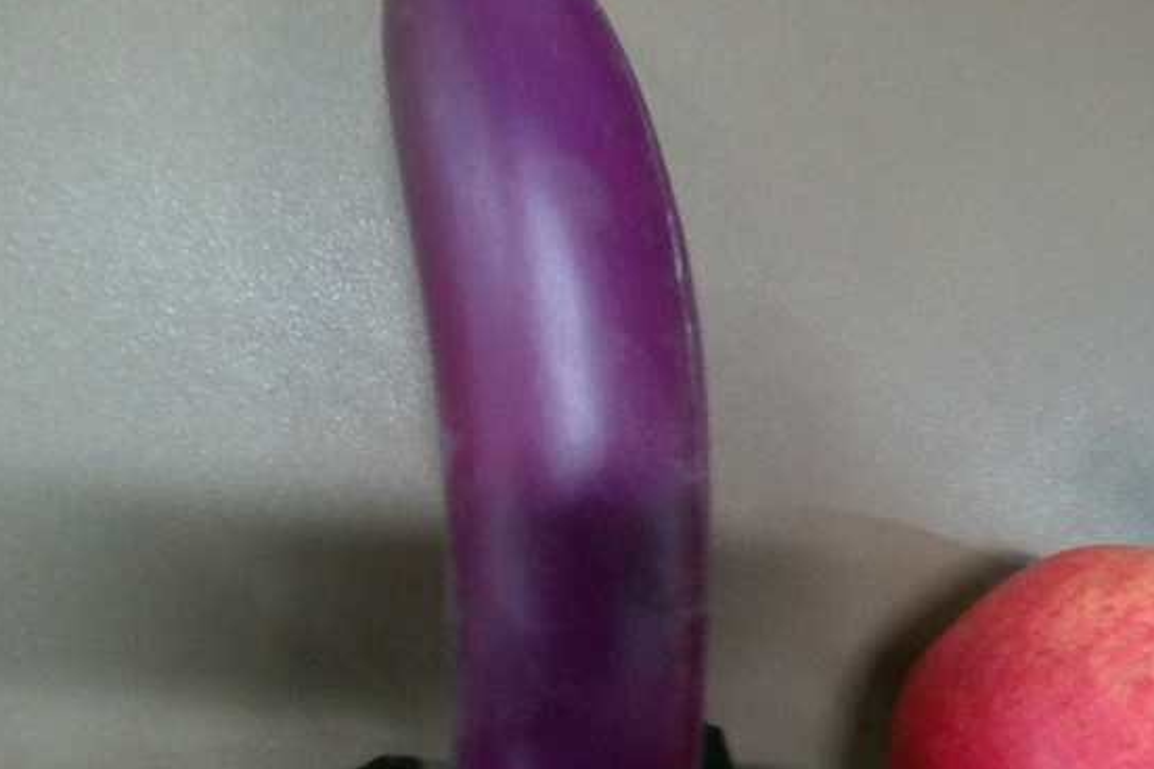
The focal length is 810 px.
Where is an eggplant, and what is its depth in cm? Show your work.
Position in the image: (560, 430)
Opposite edges: (445, 457), (706, 434)
Span in the image = √((706 - 445)² + (457 - 434)²) = 262 px
True span ≈ 3.6 cm
Depth = focal length · true span / span in the image = 810 · 3.6 / 262 = 11.1 cm
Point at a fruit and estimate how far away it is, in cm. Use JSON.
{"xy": [1083, 757], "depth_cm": 11.5}
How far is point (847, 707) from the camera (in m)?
0.163
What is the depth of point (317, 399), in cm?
13.5
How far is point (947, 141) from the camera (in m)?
0.165
